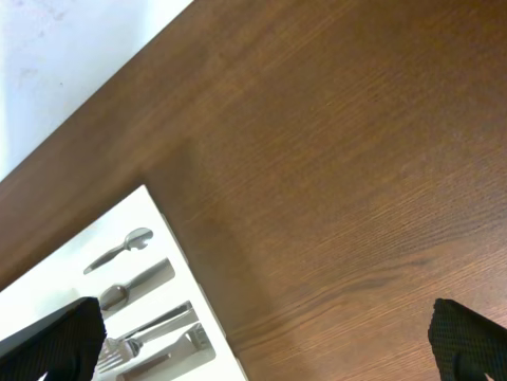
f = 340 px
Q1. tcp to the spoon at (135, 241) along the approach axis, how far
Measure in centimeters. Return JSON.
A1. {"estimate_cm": 32.0}

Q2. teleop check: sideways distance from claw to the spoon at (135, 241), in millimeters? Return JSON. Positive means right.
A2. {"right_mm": -176}

